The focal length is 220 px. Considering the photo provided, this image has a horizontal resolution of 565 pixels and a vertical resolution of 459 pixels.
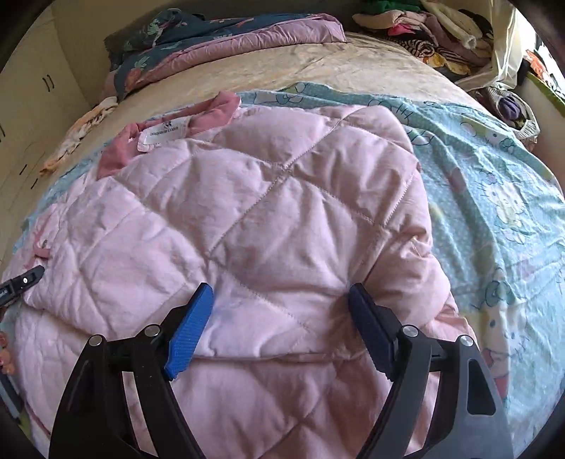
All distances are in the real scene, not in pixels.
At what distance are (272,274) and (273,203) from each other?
1.55 inches

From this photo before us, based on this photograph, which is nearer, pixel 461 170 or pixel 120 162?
pixel 461 170

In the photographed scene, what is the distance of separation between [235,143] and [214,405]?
0.557ft

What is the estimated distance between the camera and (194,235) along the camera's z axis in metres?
0.12

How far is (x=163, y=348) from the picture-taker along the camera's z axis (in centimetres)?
6.2

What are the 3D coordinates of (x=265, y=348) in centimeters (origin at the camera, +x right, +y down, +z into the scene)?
(-0.7, 5.4, 8.9)

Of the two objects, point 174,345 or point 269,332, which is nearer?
point 174,345

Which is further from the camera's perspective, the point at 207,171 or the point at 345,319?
the point at 207,171

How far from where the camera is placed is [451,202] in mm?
159

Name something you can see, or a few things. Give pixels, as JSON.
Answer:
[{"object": "folded mauve quilt", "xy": [254, 35]}, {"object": "teal cartoon-print sheet", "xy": [494, 184]}]

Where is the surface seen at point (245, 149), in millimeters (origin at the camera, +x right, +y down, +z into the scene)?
(-26, -59, 146)

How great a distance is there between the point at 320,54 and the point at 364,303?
732 millimetres

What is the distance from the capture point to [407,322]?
83 millimetres

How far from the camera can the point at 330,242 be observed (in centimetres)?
10.4

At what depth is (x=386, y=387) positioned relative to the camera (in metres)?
0.07

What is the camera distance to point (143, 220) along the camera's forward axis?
127mm

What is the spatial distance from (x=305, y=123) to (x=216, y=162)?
0.243ft

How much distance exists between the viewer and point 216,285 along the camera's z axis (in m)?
0.10
